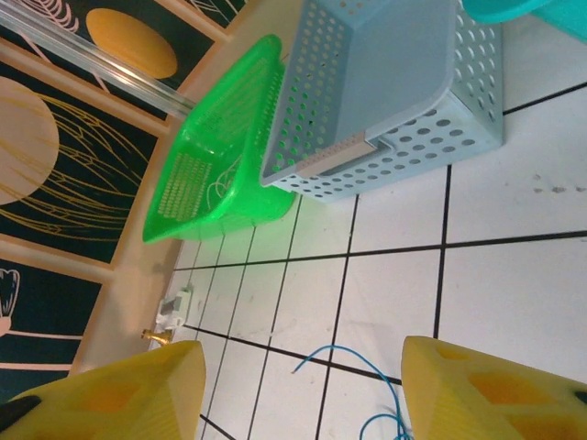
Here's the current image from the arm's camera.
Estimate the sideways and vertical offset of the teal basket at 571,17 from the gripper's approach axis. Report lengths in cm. It's 13.6 cm to the right and 8.4 cm up.
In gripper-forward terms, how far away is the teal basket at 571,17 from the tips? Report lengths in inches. The teal basket at 571,17 is 5.5 in ahead.
